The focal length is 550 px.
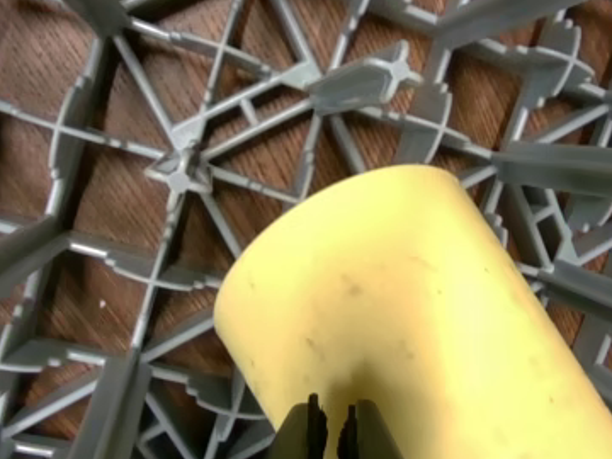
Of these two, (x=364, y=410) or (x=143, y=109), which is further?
(x=143, y=109)

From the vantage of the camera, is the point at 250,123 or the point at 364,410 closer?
the point at 364,410

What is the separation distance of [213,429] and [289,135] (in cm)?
11.3

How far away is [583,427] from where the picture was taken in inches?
3.84

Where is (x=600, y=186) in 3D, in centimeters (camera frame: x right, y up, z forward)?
(8.2, 1.2, 14.8)

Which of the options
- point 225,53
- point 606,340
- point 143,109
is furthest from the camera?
point 606,340

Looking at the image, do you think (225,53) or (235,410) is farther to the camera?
(235,410)

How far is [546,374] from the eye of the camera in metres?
0.10

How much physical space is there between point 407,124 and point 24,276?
12.5 centimetres

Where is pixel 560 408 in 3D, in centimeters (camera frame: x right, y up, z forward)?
(4.7, -3.3, 9.7)

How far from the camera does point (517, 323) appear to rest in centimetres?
10.4

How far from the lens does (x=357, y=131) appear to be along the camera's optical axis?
200mm

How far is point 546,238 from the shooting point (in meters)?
0.22

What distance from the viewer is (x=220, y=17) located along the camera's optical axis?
187 mm

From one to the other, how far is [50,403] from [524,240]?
18.5 centimetres

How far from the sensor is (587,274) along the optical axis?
7.77 inches

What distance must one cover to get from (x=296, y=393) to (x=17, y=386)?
5.35 inches

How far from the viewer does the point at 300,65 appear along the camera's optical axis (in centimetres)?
18.6

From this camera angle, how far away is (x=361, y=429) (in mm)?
79

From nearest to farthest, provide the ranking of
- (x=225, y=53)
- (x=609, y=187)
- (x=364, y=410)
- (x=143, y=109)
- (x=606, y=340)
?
1. (x=364, y=410)
2. (x=609, y=187)
3. (x=225, y=53)
4. (x=143, y=109)
5. (x=606, y=340)

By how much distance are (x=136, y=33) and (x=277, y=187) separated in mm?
68

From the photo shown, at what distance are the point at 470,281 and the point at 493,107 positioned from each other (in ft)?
0.43

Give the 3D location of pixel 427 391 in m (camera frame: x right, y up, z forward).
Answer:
(0.022, -0.029, 0.096)
